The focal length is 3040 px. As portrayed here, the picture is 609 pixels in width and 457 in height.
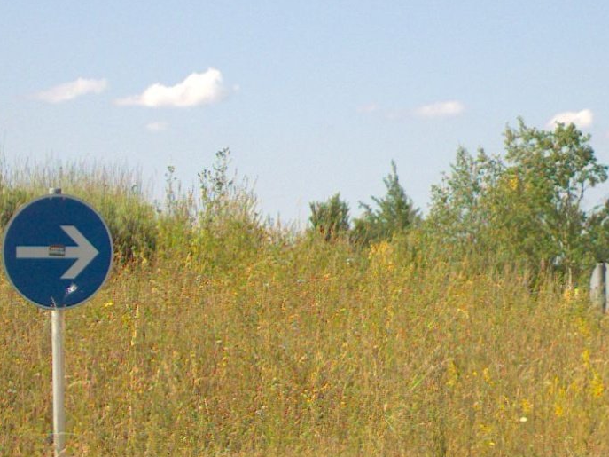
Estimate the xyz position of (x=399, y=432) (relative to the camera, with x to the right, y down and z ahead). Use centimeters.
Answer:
(55, 116, 1739)

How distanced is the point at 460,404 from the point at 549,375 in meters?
3.81

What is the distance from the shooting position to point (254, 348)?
63.2 feet

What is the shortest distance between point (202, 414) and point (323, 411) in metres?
2.12

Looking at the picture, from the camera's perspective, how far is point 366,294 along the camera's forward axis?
23.8m

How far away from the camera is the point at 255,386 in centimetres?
1834

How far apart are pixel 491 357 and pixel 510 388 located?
0.50 metres

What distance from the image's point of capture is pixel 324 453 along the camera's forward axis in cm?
1564

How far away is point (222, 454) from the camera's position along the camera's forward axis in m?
15.9

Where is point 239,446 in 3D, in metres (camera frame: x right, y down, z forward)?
(-0.37, 1.24, 17.43)

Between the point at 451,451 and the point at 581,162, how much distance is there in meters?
62.4

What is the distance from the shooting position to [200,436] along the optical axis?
54.1 ft

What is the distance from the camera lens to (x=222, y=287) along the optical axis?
74.4ft

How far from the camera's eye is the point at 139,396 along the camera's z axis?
17.3 meters

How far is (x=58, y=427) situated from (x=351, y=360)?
3.50 m

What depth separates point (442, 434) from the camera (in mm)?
18018

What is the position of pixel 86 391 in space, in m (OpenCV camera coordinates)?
(-1.30, 0.97, 18.19)

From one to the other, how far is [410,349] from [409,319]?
2.15ft
